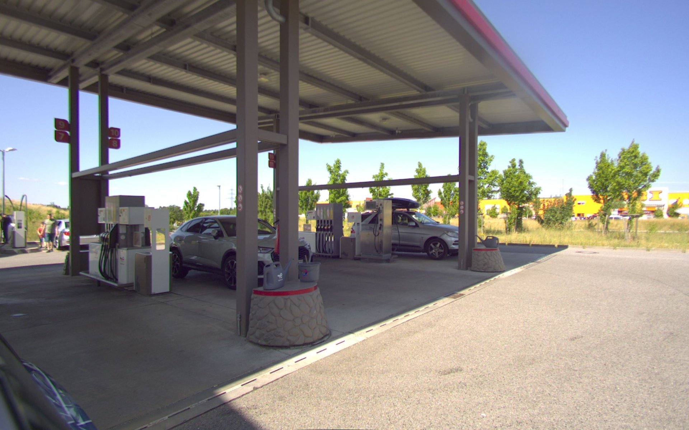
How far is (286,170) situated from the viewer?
192 inches

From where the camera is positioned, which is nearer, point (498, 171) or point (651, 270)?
point (651, 270)

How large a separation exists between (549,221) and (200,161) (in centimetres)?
3042

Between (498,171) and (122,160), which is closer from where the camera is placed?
(122,160)

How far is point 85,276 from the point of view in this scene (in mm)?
8501

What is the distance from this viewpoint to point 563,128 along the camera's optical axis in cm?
1288

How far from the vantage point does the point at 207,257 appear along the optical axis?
800cm

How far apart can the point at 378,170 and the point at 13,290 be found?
91.7ft

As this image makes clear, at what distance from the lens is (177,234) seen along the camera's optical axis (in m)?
9.09

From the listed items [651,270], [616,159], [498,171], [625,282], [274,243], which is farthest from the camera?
[498,171]

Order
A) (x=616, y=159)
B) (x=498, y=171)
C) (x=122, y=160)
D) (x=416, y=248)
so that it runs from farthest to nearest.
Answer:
(x=498, y=171)
(x=616, y=159)
(x=416, y=248)
(x=122, y=160)

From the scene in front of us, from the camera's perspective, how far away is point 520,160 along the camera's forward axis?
29412 mm

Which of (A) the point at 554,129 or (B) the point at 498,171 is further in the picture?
(B) the point at 498,171

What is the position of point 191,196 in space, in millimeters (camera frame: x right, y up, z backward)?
(-16398, 1846, -39847)

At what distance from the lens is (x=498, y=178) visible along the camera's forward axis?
22986 mm

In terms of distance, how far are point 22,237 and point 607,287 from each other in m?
22.0

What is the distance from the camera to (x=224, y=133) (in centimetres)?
460

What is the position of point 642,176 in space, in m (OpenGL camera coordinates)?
(15.70, 1.87, -18.55)

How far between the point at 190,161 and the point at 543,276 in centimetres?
812

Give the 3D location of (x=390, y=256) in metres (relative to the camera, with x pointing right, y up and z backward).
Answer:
(1.70, -1.38, -11.82)

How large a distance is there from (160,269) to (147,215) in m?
1.05

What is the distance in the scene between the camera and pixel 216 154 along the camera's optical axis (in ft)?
19.7

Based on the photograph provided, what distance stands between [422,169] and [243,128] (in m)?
25.1
